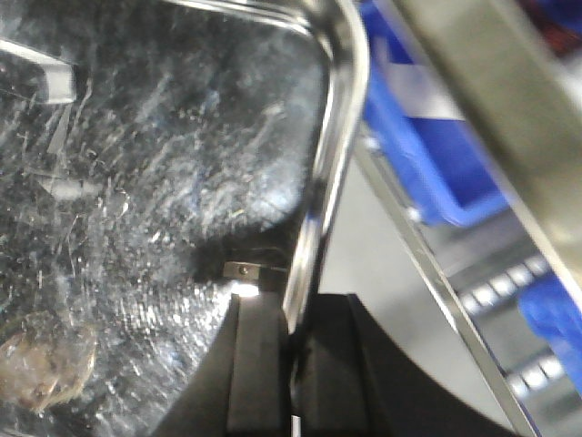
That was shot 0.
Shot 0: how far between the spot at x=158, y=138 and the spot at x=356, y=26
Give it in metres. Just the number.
0.072

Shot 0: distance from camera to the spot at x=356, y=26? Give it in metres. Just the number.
0.127

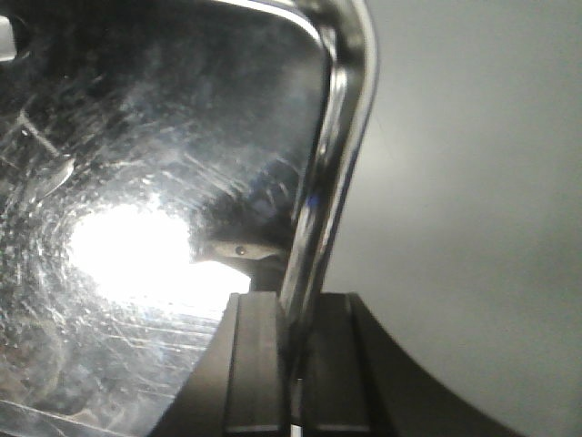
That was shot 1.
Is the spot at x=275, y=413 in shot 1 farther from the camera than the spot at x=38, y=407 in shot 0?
No.

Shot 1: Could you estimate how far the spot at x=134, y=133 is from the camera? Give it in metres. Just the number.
0.144

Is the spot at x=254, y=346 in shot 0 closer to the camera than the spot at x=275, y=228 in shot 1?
Yes.

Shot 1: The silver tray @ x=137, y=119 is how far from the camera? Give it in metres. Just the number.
0.144

